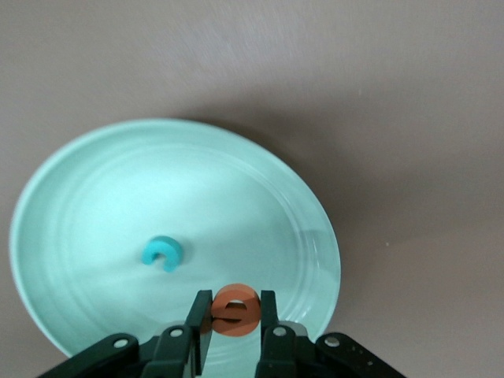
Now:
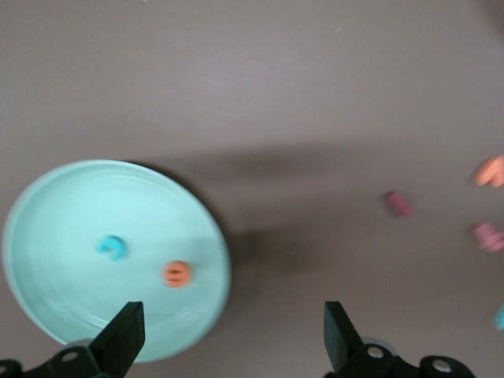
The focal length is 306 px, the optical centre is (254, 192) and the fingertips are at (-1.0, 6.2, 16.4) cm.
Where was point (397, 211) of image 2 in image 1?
out of view
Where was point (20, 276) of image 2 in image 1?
[45, 312]
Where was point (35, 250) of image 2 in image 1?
[56, 274]
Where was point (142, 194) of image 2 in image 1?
[188, 169]
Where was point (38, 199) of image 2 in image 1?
[42, 201]
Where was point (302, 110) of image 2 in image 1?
out of view
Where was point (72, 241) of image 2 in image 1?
[104, 254]
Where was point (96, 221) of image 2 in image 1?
[131, 221]
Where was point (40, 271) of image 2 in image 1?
[72, 300]
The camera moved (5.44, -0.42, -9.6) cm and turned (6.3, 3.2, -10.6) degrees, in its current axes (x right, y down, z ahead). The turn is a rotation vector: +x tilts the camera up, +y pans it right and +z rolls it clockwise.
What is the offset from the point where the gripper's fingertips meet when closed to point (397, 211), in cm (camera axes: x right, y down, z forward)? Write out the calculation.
Same point in image 1: out of view, so can't triangulate
Depth by eye ≈ 28.7 cm
Right of the camera = (x − centre x) × depth ÷ focal length = (397 − 254) × 28.7 ÷ 306 = 13.4 cm
Down from the camera = (y − centre y) × depth ÷ focal length = (211 − 192) × 28.7 ÷ 306 = 1.8 cm
Offset = (right, down, depth) − fingertips = (13.4, 1.8, 28.7) − (-1.0, 6.2, 16.4) = (14.4, -4.4, 12.3) cm
Would closing now pinch that exact spot? no
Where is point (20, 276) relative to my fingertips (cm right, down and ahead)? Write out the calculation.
Same point in image 1: (45, 312)
Lens distortion: small
Corrected for the turn = (45, 312) rotated by (-6.3, -3.2, 10.6) degrees = (-15, 312)
Disparity in y = 312 − 276 = 36 px
Pixels from centre = 312 − 192 = 120 px
Depth = (focal length × move down − pixels from centre × move ahead) ÷ disparity = (306 × (-0.42) − 120 × (-9.6)) ÷ 36 = (-128.52 − (-1152)) ÷ 36 = 1023.48 ÷ 36 = 28.4 cm
Right of the camera ≈ -22.0 cm
Down from the camera ≈ 7.8 cm
Offset = (right, down, depth) − fingertips = (-22.0, 7.8, 28.4) − (-1.0, 6.2, 16.4) = (-21.0, 1.6, 12.0) cm
Would closing now pinch that exact spot? no
